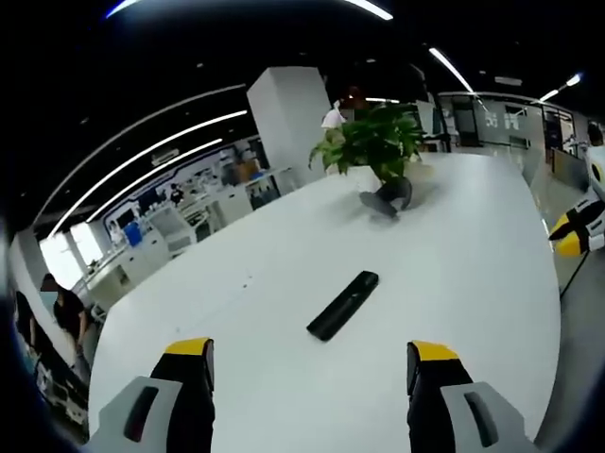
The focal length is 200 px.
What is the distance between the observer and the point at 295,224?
0.674m

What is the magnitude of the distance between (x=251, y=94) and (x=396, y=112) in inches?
137.55

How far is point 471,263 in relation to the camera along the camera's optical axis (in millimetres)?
277

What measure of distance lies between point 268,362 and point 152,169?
6086 millimetres

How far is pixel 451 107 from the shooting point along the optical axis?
11.658 ft

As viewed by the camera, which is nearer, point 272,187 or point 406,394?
point 406,394

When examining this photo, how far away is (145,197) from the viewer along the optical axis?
367.0 cm

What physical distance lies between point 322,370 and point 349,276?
7.40 inches

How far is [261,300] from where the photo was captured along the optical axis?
378 mm

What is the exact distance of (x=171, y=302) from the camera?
46.7cm

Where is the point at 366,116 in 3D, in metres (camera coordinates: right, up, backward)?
(0.168, 0.402, -0.526)

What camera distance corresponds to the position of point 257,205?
10.129ft

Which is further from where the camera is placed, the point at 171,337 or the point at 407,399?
the point at 171,337

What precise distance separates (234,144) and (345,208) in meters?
5.744

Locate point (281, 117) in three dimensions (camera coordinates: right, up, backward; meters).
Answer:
(-0.488, 1.916, -2.582)

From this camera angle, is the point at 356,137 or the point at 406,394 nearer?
the point at 406,394

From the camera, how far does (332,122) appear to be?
1145 mm

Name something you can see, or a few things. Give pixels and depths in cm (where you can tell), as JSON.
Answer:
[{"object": "potted green plant", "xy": [368, 142], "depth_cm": 50.3}, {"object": "black remote control", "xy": [342, 306], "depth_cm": 29.6}, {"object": "white table", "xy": [473, 283], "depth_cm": 24.3}, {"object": "dark curved headset", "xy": [387, 200]}, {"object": "white pillar", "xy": [288, 118], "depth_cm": 256.1}]
